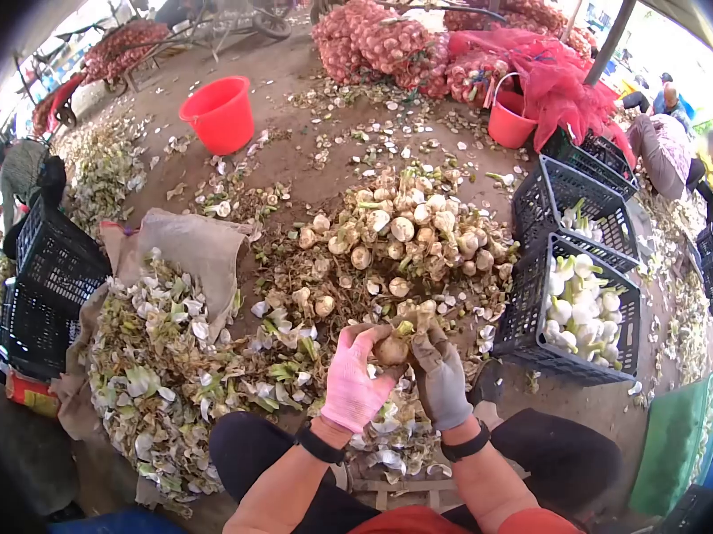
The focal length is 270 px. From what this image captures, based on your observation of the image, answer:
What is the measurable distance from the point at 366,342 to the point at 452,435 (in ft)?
0.554

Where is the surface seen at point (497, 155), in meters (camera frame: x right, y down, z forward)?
(0.600, -0.481, 0.991)

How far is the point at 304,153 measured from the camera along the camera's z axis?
3.264ft

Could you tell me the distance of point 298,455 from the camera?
10.14 inches

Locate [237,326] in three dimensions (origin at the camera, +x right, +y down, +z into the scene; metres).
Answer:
(-0.344, 0.174, 0.728)

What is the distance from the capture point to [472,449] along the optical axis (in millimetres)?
269

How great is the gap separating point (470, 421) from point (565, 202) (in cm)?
94.6

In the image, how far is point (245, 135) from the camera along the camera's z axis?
0.984m

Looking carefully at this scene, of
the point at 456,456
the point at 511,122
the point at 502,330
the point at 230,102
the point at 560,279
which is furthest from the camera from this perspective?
the point at 511,122

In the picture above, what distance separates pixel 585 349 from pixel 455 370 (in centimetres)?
50.2

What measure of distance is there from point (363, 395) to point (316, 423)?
72 mm

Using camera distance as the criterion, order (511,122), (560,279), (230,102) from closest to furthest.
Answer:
(560,279)
(230,102)
(511,122)

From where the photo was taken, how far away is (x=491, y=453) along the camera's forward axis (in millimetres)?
262

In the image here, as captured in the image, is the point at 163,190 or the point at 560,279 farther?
the point at 163,190

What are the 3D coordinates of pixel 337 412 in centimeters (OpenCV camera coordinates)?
(-2.3, 16.7, 28.2)

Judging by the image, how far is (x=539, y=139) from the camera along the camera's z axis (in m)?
0.838

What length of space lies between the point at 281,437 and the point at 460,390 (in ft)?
0.799

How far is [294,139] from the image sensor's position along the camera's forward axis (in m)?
1.032

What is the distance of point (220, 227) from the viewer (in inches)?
30.23

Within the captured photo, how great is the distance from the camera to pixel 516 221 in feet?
2.740

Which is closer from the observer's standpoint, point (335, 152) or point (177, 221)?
point (177, 221)

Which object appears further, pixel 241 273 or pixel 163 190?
pixel 163 190

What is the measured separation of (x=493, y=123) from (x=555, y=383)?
1060 mm
